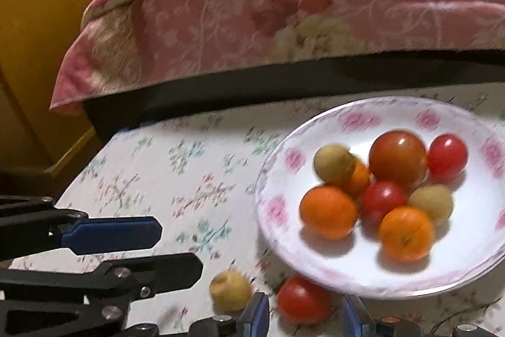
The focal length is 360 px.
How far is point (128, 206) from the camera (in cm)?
30.9
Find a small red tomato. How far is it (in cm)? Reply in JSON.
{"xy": [449, 156], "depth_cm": 22.6}
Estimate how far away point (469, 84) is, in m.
0.288
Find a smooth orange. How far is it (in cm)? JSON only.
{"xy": [407, 229], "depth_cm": 19.1}
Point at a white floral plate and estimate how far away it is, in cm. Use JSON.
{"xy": [491, 193], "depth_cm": 21.6}
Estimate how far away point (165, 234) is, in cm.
27.4
